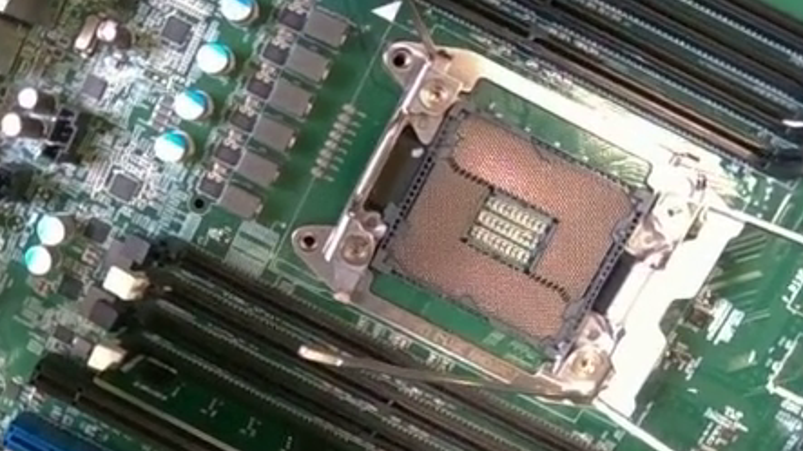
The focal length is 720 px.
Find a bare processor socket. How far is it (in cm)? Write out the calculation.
Position in the image: (510, 223)
Edges: (372, 156), (671, 303)
Apparent size = sqrt((671 - 372)^2 + (303 - 156)^2) = 333 px
True size: about 8.7 cm
Depth = focal length * true size / apparent size = 720 * 8.7 / 333 = 18.8 cm
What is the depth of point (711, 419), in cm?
19.9
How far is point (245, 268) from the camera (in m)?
0.204
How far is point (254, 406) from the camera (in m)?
0.201
